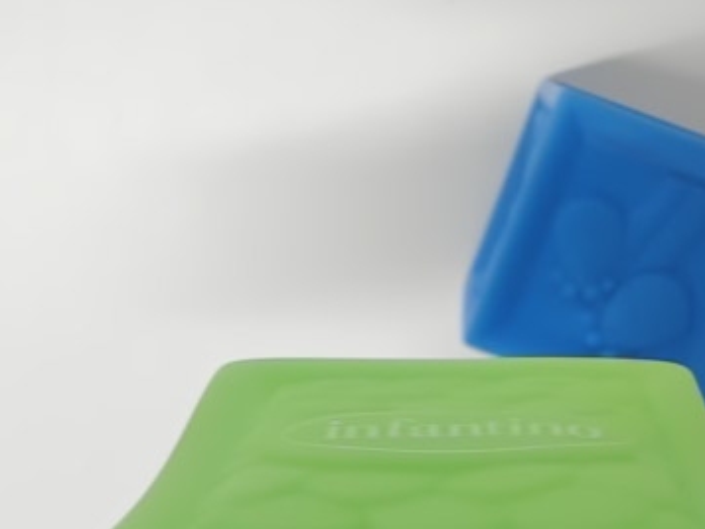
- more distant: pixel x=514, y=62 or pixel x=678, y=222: pixel x=514, y=62
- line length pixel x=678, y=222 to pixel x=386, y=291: 8.3 centimeters
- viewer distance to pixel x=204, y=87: 24.7 centimeters
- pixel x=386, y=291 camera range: 25.2 centimeters
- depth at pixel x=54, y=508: 27.4 centimeters
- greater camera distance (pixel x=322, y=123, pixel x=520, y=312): pixel x=322, y=123
